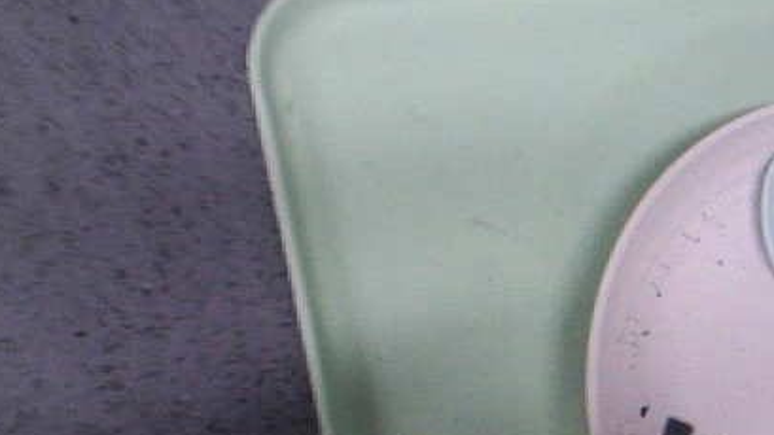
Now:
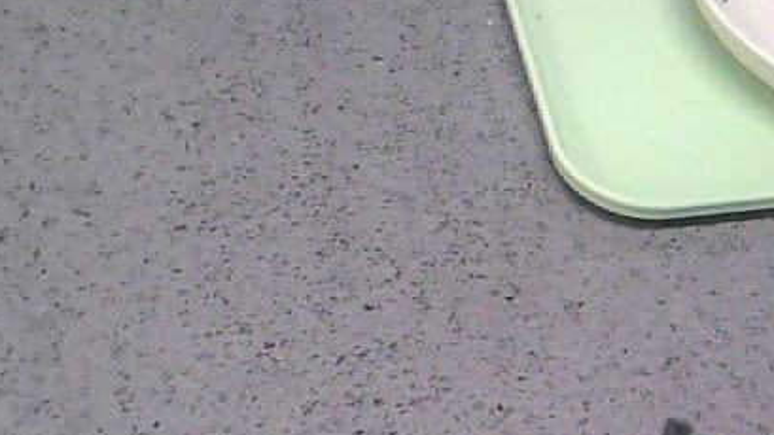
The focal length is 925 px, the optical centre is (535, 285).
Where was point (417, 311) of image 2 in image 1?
out of view
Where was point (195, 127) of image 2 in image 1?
out of view
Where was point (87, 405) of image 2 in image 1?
out of view
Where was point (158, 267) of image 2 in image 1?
out of view
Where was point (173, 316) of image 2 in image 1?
out of view
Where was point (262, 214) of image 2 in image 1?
out of view
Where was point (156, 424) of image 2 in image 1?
out of view
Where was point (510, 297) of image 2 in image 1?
out of view
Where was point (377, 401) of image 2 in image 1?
out of view
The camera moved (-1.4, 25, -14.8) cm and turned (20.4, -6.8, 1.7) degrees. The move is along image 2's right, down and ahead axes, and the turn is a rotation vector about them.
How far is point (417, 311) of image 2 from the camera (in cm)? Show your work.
In image 1: out of view, so can't triangulate
Estimated depth ≈ 29.0 cm
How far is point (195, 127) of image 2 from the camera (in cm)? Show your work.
In image 1: out of view, so can't triangulate
Estimated depth ≈ 33.0 cm
